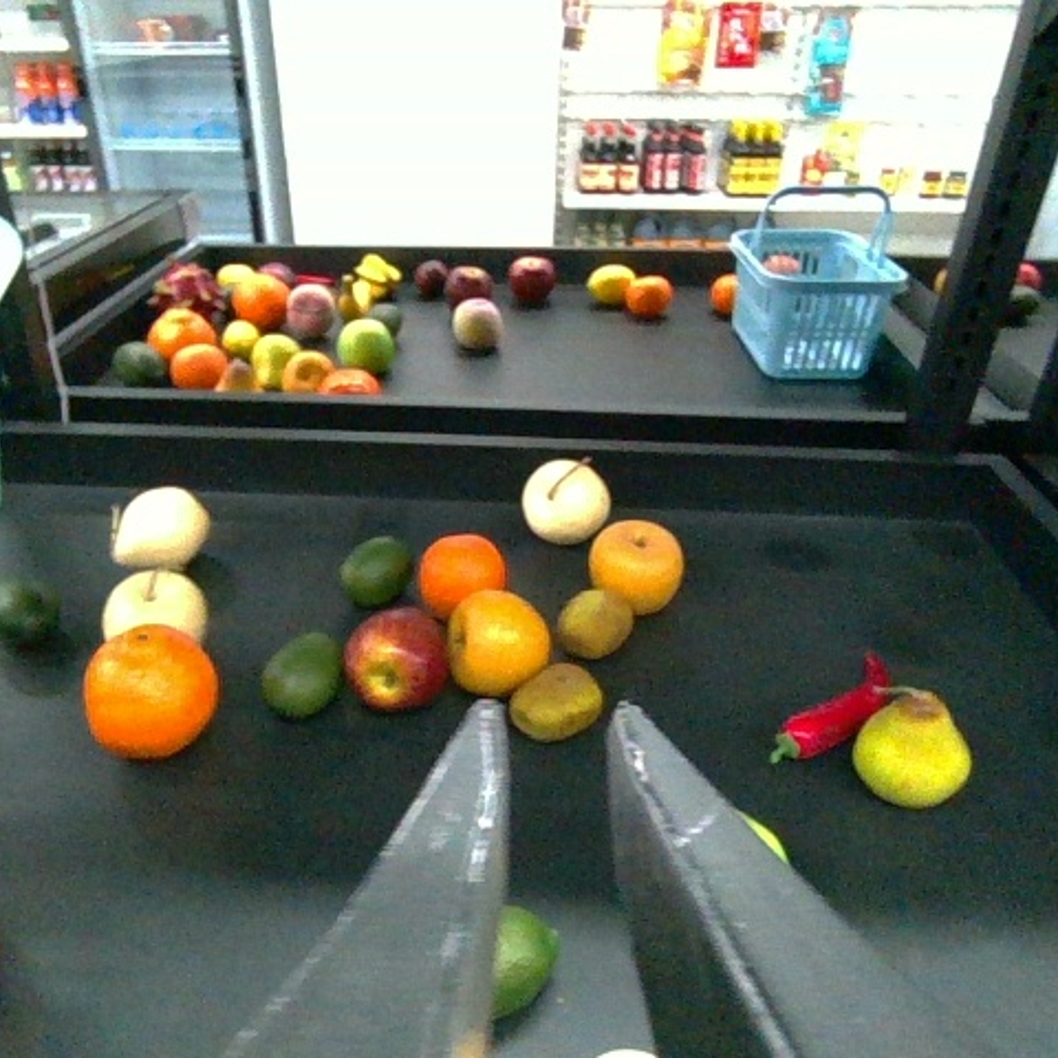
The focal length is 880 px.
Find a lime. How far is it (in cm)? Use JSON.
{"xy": [521, 959], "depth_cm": 47.3}
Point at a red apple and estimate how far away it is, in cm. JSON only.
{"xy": [393, 660], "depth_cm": 66.1}
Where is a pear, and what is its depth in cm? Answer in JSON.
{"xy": [913, 752], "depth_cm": 58.8}
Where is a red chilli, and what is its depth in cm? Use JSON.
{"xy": [834, 710], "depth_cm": 66.1}
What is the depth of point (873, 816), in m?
0.61
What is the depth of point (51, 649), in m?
0.76
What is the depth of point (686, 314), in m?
1.55
